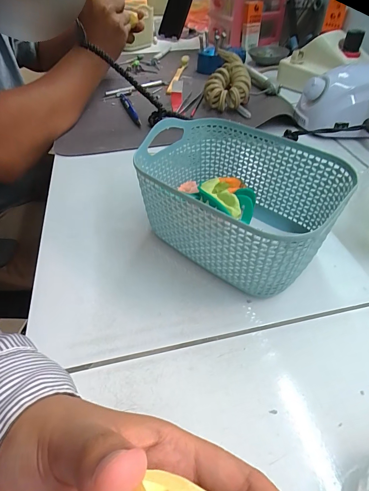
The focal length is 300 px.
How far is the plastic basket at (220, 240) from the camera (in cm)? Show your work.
Edge pixels: (145, 137), (322, 244)
Real span across the line of sight ≈ 18.7 cm
Span in pixels = √((322 − 145)² + (244 − 137)²) = 207 px
Distance = focal length × real span ÷ span in pixels = 300 × 18.7 ÷ 207 = 27.1 cm
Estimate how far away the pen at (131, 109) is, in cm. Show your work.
Edge pixels: (121, 94), (139, 127)
Real span across the line of sight ≈ 6.4 cm
Span in pixels = √((139 − 121)² + (127 − 94)²) = 38 px
Distance = focal length × real span ÷ span in pixels = 300 × 6.4 ÷ 38 = 50.5 cm
